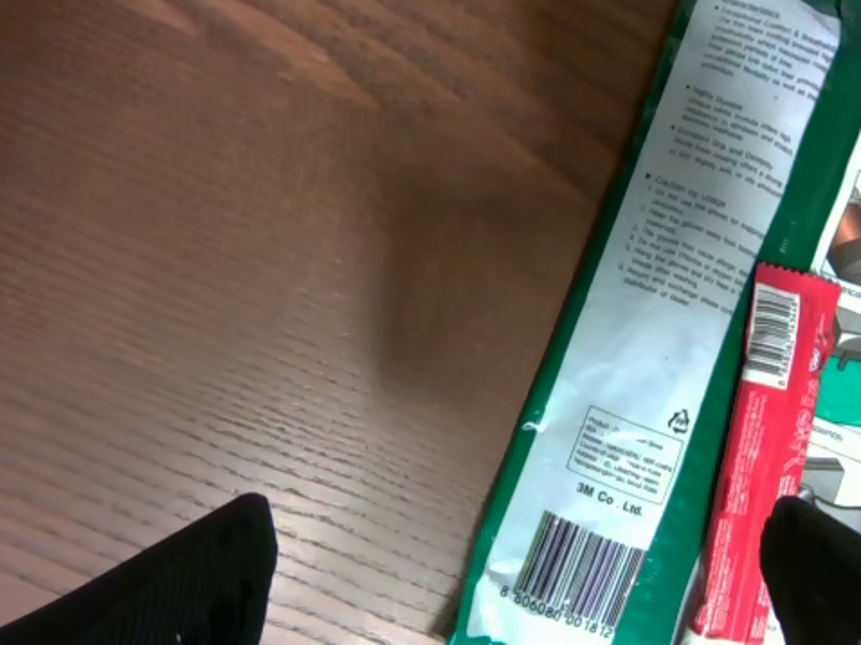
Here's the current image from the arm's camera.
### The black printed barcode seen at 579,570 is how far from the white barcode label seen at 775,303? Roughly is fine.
About 11cm, straight-line.

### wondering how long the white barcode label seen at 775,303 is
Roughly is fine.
It comes to about 3cm.

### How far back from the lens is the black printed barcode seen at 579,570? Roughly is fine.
Approximately 19cm.

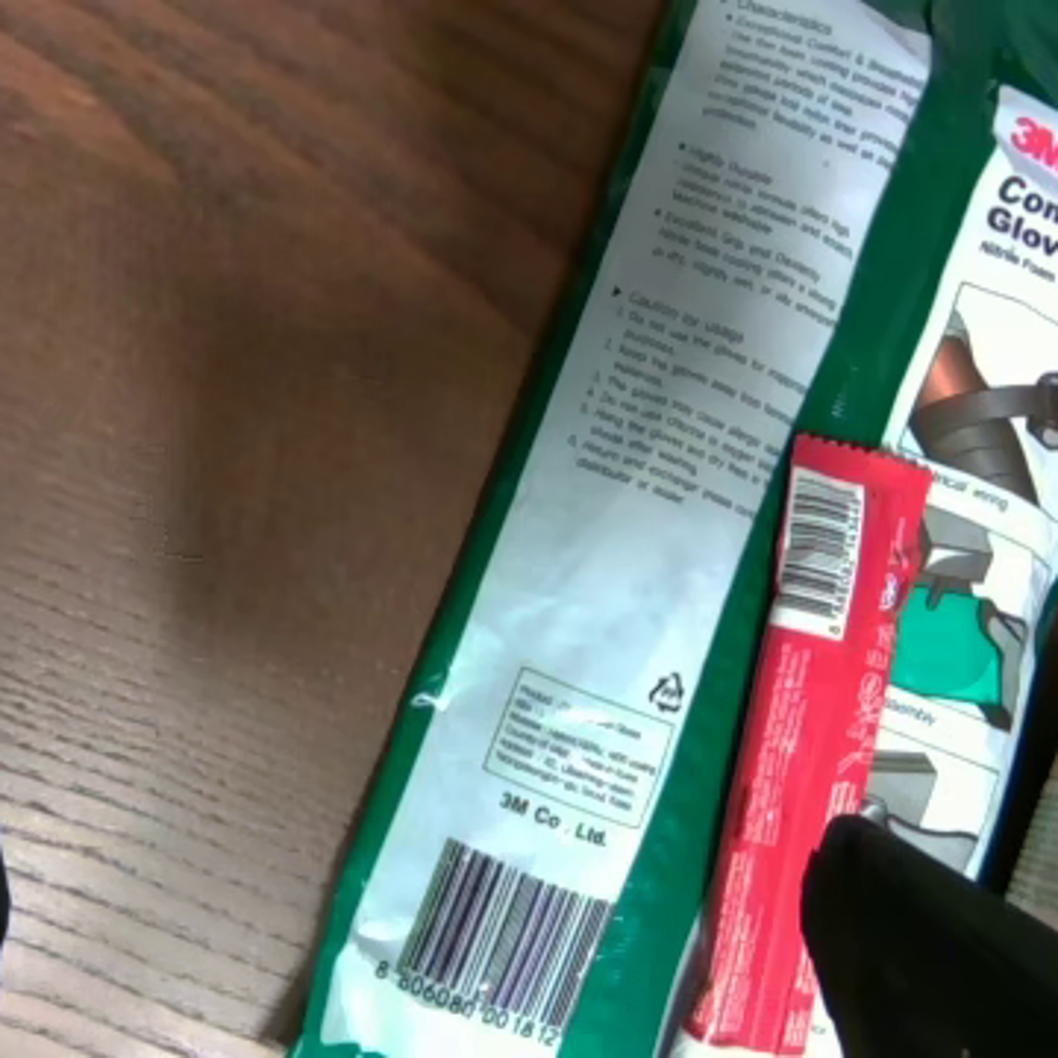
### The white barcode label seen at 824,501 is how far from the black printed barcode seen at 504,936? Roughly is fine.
About 11cm, straight-line.

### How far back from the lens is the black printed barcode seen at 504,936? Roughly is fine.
Approximately 19cm.

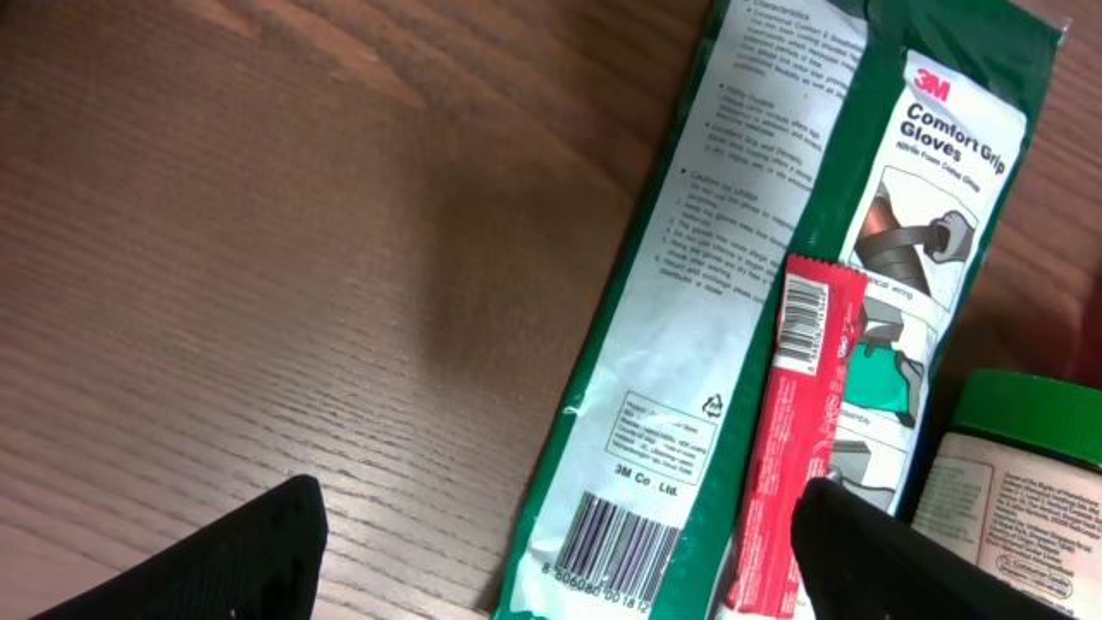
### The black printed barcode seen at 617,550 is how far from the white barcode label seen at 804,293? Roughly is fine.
About 11cm, straight-line.

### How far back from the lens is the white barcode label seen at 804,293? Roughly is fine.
Approximately 19cm.

